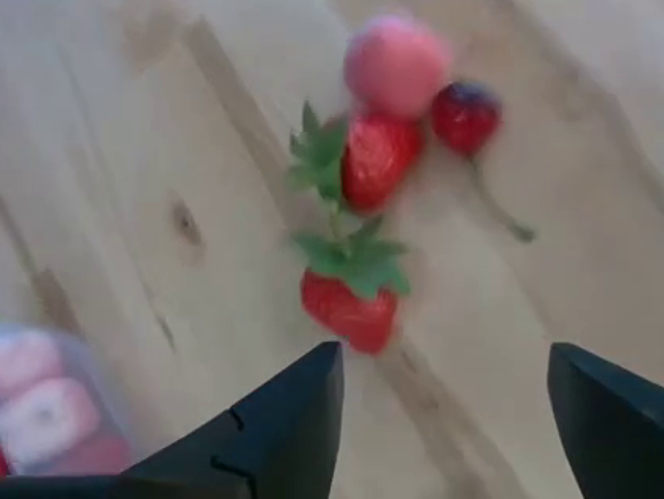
(1) What's the actual width across the fruit at [397, 64] in m? Reply in plain English.
Solution: Something like 0.031 metres.
